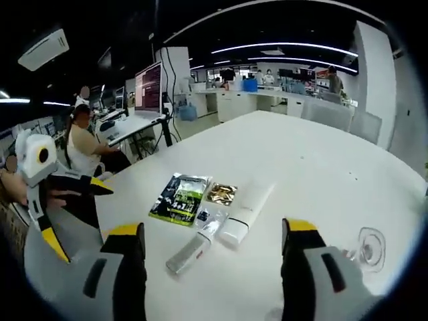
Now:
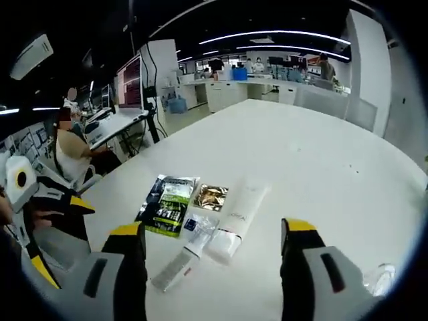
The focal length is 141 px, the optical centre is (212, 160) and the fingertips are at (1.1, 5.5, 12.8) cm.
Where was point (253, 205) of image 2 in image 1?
[260, 200]
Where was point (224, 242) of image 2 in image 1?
[233, 230]
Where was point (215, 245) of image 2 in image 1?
[225, 233]
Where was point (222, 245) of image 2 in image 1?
[231, 232]
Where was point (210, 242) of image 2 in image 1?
[221, 230]
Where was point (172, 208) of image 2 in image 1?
[186, 202]
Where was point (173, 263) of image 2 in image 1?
[186, 247]
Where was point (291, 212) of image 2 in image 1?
[294, 211]
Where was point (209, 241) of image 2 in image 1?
[220, 229]
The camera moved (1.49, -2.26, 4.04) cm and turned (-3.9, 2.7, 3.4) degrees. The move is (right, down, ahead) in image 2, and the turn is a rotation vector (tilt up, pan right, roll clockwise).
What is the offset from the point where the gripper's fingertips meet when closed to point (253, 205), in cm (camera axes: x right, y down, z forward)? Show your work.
Match in image 1: (260, 200)
Lens distortion: small
Corrected for the turn = (260, 200) rotated by (3.9, -2.7, -3.4) degrees = (254, 187)
Parallax in y = 187 - 205 = -18 px
Pixels from centre = 187 - 160 = 27 px
Depth = (focal length · move down - pixels from centre · move ahead) / parallax = (141 · (-2.26) - 27 · 4.04) / (-18) = (-318.66 - 109.08) / (-18) = -427.74 / (-18) = 23.8 cm
Right of the camera ≈ 7.4 cm
Down from the camera ≈ 8.3 cm
Offset = (right, down, depth) - fingertips = (7.4, 8.3, 23.8) - (1.1, 5.5, 12.8) = (6.3, 2.8, 11.0) cm
Between the fingers? no
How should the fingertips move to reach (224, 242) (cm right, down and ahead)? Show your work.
Match in image 1: (233, 230)
Lens distortion: too large to triangulate
Estimated depth ≈ 18.2 cm
Right of the camera ≈ 1.7 cm
Down from the camera ≈ 12.2 cm
Offset = (right, down, depth) - fingertips = (1.7, 12.2, 18.2) - (1.1, 5.5, 12.8) = (0.6, 6.7, 5.4) cm
Between the fingers? no
